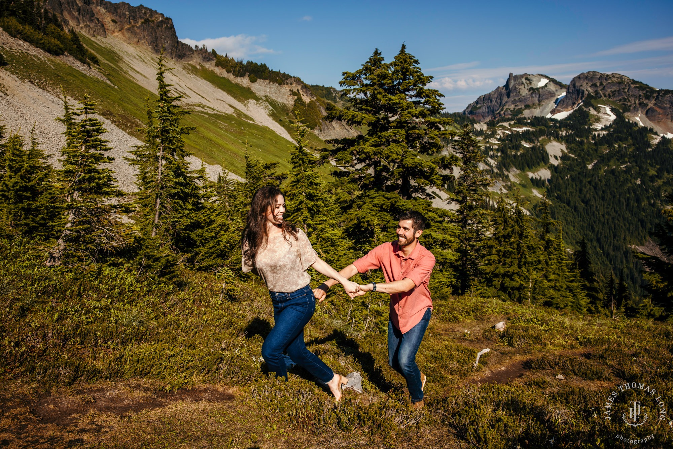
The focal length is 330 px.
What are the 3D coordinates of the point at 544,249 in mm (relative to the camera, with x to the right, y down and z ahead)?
(21957, 2680, 34406)

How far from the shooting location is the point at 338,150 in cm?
1864

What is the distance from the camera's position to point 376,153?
16.8 m

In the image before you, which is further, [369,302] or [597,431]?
[369,302]

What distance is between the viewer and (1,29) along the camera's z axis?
5278 centimetres

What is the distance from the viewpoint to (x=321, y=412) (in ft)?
13.3

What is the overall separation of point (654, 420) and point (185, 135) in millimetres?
69587

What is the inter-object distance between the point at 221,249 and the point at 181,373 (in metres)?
7.82

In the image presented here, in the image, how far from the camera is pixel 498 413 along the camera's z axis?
166 inches

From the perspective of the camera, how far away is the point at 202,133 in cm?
6819

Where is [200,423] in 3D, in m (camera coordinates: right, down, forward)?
(-1.51, 2.20, 3.61)

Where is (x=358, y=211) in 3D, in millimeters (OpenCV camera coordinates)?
(1125, -651, 16391)

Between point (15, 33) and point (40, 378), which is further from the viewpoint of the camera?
point (15, 33)

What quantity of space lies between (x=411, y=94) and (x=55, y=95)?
50901 millimetres

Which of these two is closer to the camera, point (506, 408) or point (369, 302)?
point (506, 408)

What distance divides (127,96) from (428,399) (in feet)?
271

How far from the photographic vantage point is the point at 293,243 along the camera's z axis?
4094mm

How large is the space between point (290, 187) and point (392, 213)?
20.7 feet

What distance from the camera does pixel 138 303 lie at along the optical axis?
612 centimetres

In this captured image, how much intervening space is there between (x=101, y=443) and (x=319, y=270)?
2673mm

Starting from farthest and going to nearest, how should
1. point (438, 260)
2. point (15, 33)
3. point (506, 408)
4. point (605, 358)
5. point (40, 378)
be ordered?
point (15, 33), point (438, 260), point (605, 358), point (506, 408), point (40, 378)

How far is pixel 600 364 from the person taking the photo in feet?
25.2

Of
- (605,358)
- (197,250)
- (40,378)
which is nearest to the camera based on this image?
(40,378)
